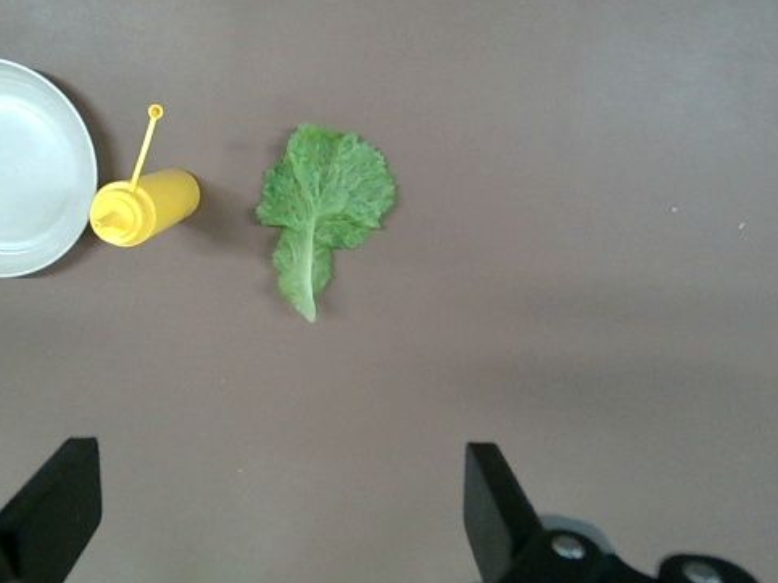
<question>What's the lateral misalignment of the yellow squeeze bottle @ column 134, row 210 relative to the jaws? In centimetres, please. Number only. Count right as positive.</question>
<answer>-12.3</answer>
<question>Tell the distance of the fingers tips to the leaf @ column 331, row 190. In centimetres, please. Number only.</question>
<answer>40.7</answer>
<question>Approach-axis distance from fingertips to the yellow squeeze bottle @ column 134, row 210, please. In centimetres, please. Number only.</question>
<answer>27.8</answer>
